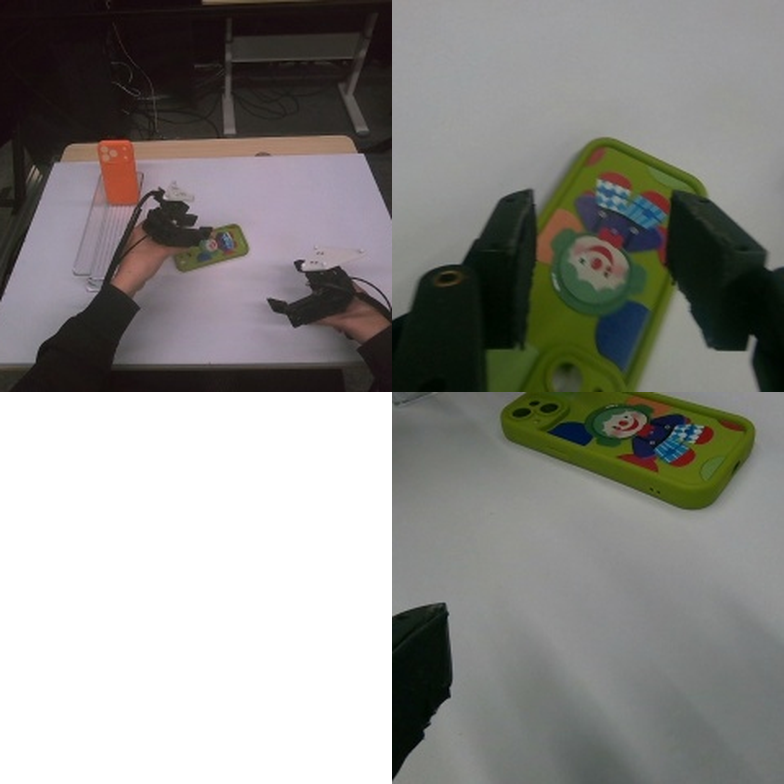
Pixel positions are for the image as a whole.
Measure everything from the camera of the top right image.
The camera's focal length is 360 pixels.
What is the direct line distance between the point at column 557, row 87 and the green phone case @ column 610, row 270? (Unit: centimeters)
Around 13.4 centimeters.
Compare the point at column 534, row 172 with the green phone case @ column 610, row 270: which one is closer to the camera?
The green phone case @ column 610, row 270.
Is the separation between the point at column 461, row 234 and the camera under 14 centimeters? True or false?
False.
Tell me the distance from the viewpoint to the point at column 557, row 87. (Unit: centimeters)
Around 24.1 centimeters.
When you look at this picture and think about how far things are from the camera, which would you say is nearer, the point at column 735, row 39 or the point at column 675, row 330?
The point at column 675, row 330.
